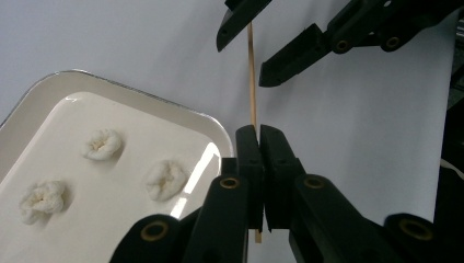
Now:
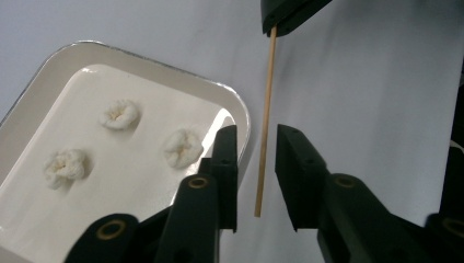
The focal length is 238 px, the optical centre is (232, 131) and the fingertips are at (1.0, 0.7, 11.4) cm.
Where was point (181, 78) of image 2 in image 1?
[165, 108]
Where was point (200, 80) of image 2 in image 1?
[184, 110]
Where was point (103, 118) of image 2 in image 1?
[85, 149]
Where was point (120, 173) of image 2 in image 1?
[101, 206]
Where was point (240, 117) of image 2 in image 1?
[223, 148]
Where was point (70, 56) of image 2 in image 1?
[54, 85]
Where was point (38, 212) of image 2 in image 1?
[11, 249]
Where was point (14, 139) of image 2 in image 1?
out of view
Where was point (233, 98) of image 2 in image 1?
[217, 128]
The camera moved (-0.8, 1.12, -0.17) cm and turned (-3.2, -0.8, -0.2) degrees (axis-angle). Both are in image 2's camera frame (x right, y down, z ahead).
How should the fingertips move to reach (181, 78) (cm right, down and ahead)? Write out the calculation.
Same point in image 1: (165, 108)
Lens distortion: small
Without the rotation = (165, 108) rotated by (3.2, 0.8, 0.2) degrees = (168, 94)
Shift in y = 94 − 78 = 16 px
Pixels from centre = 94 − 131 = -37 px
Depth = (focal length × move down − pixels from centre × move ahead) / shift = (238 × 1.12 − (-37) × (-0.17)) / 16 = (266.56 − 6.29) / 16 = 260.27 / 16 = 16.3 cm
Right of the camera = (x − centre x) × depth / focal length = (181 − 232) × 16.3 / 238 = -3.5 cm
Down from the camera = (y − centre y) × depth / focal length = (78 − 131) × 16.3 / 238 = -3.6 cm
From the fingertips = (right, down, depth) − fingertips = (-3.5, -3.6, 16.3) − (1.0, 0.7, 11.4) = (-4.5, -4.3, 4.9) cm
Between the fingers? no
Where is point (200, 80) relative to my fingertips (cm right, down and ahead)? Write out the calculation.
Same point in image 1: (184, 110)
Lens distortion: small
Without the rotation = (184, 110) rotated by (3.2, 0.8, 0.2) degrees = (187, 96)
Shift in y = 96 − 80 = 16 px
Pixels from centre = 96 − 131 = -35 px
Depth = (focal length × move down − pixels from centre × move ahead) / shift = (238 × 1.12 − (-35) × (-0.17)) / 16 = (266.56 − 5.95) / 16 = 260.61 / 16 = 16.3 cm
Right of the camera = (x − centre x) × depth / focal length = (200 − 232) × 16.3 / 238 = -2.2 cm
Down from the camera = (y − centre y) × depth / focal length = (80 − 131) × 16.3 / 238 = -3.5 cm
From the fingertips = (right, down, depth) − fingertips = (-2.2, -3.5, 16.3) − (1.0, 0.7, 11.4) = (-3.2, -4.2, 4.9) cm
Between the fingers? no
